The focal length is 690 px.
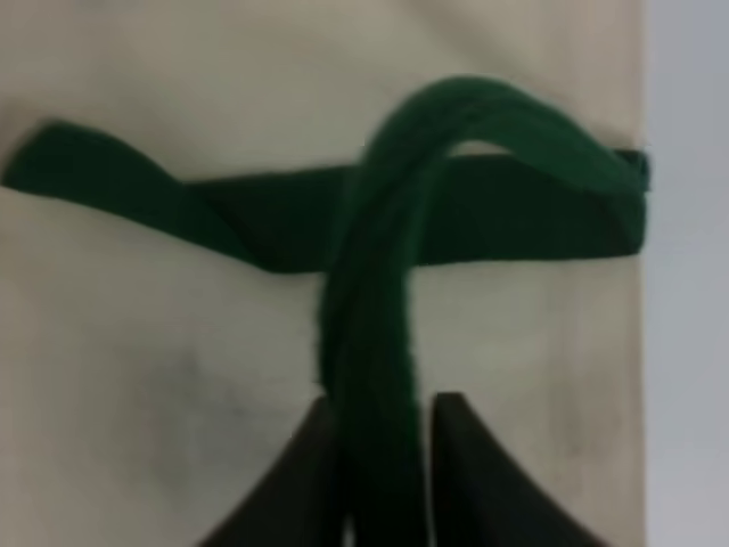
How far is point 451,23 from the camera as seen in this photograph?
29.8 cm

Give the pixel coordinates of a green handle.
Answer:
(377, 319)

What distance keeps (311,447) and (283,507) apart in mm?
15

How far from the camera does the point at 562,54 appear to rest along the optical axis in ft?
1.023

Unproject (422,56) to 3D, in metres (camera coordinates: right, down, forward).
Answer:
(0.022, -0.093, 0.293)

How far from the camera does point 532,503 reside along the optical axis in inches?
3.41

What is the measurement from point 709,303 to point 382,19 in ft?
0.682

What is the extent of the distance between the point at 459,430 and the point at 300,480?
0.026m

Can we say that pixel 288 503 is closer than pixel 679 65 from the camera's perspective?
Yes

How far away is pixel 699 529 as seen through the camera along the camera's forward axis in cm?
33.9

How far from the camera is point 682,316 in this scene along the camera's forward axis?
341 millimetres

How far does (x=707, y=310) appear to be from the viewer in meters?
0.343

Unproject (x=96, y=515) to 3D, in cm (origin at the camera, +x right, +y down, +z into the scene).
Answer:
(-11.2, 9.7, 28.5)

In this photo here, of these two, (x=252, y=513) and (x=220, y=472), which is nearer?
(x=252, y=513)

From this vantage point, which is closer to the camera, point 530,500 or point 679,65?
point 530,500

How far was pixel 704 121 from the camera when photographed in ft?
1.112

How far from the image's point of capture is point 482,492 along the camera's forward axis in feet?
0.292

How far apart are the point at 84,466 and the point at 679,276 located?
0.283 m
